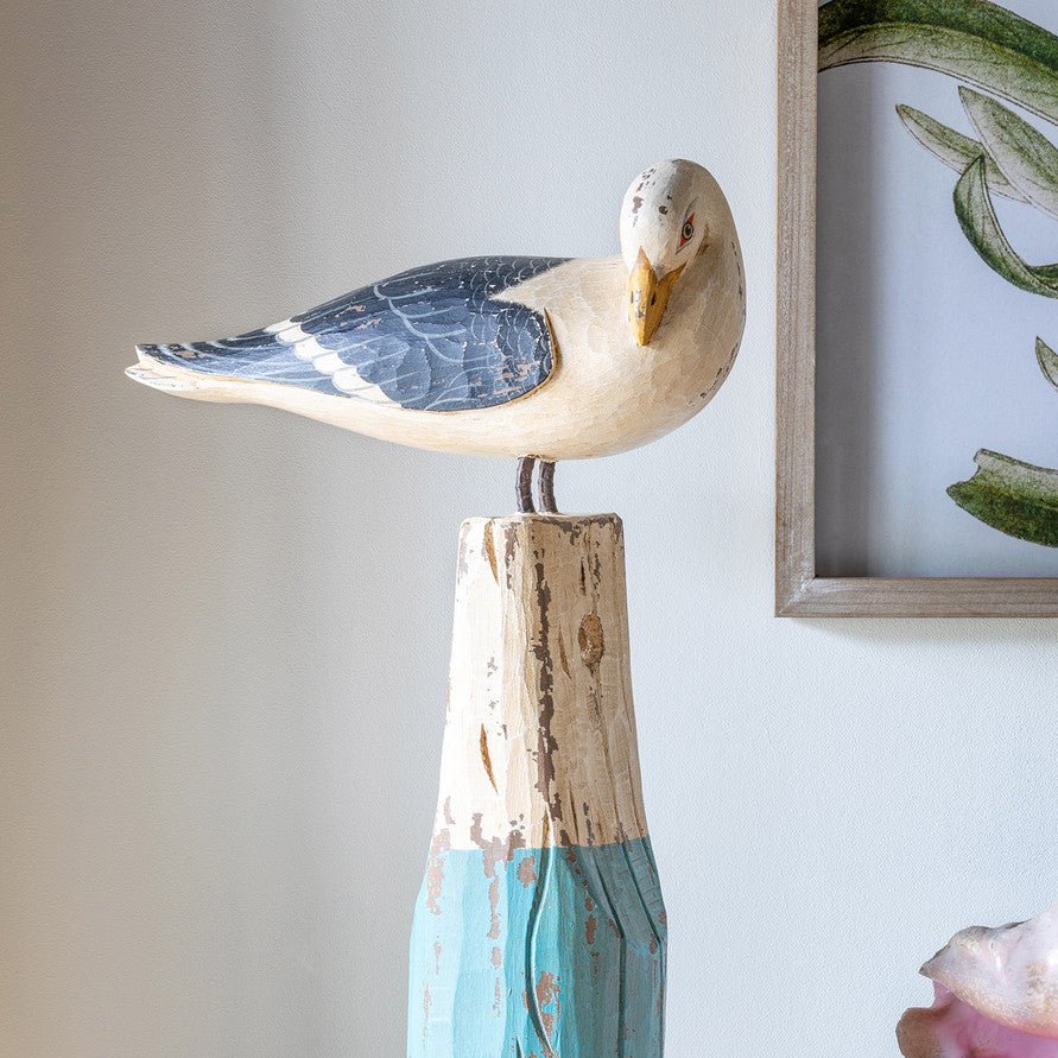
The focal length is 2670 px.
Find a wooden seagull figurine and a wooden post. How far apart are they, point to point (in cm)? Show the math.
Wooden seagull figurine: at (508, 342), depth ≈ 116.8 cm
Wooden post: at (537, 964), depth ≈ 119.5 cm
Difference in the image plane ≈ 27.5 cm
Depth difference = 119.5 - 116.8 = 2.7 cm
Total distance = √(difference in the image plane² + depth difference²) = √(27.5² + 2.7²) = 27.6 cm
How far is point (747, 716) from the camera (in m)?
1.432
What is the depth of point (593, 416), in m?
1.181
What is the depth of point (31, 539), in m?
1.417
